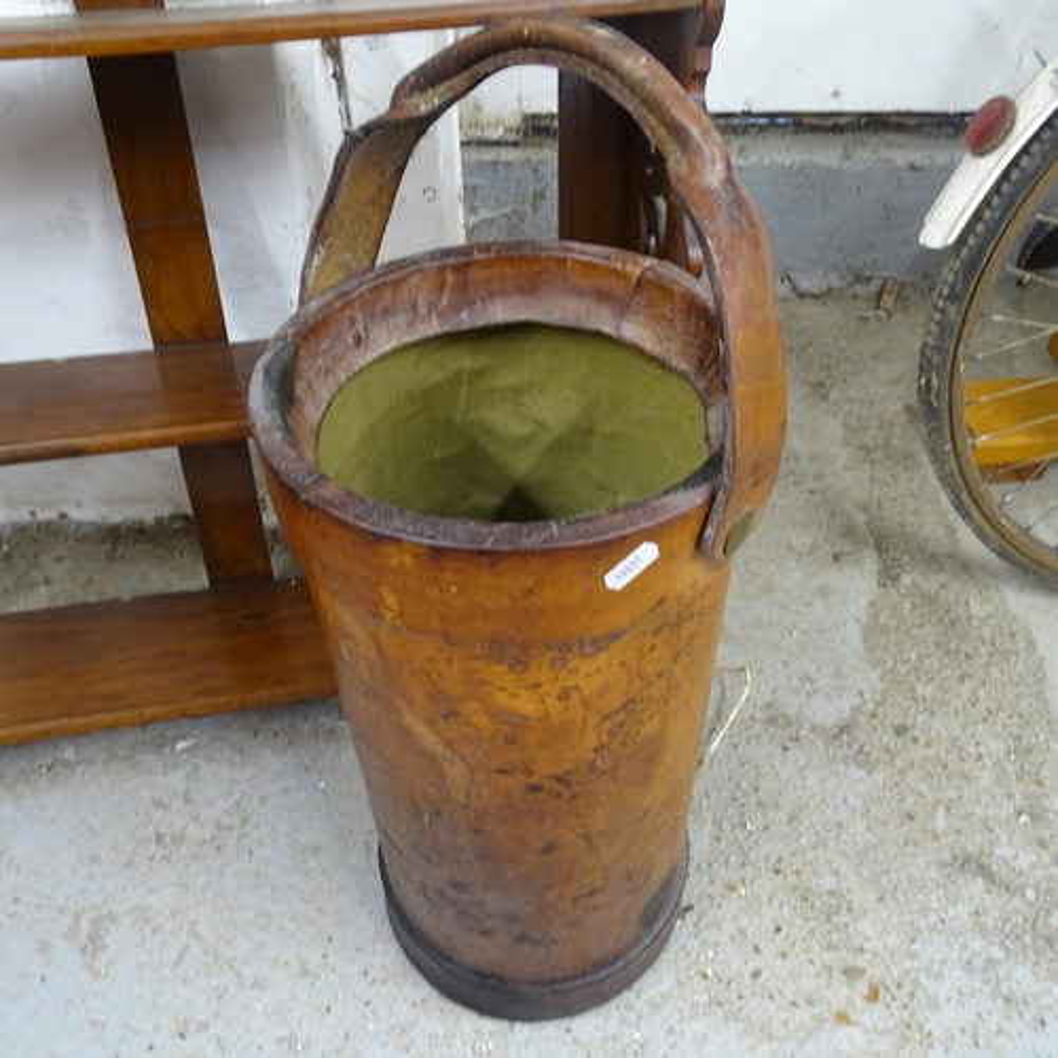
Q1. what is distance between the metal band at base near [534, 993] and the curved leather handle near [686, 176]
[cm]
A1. roughly 67.1 centimeters

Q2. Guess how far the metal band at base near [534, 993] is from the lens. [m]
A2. 1.263 meters, roughly.

